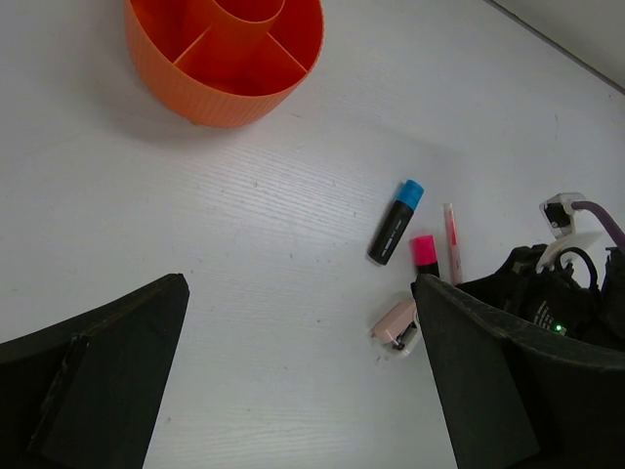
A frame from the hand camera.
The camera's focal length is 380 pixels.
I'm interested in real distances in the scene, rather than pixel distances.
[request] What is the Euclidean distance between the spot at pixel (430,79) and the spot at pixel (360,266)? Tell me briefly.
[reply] 26.3 cm
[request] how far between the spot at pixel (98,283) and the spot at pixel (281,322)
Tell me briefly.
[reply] Estimated: 16.7 cm.
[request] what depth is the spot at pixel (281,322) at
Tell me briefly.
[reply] Its depth is about 37.9 cm.
